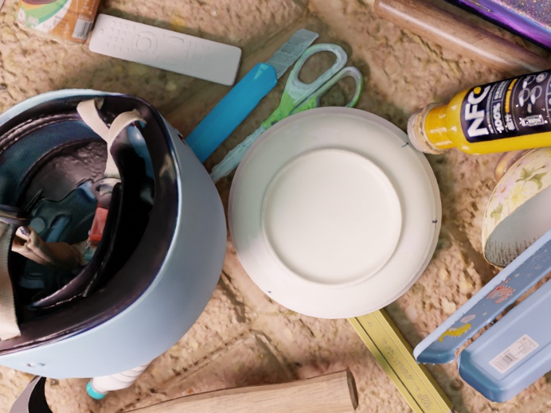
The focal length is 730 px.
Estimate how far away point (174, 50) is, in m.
0.621
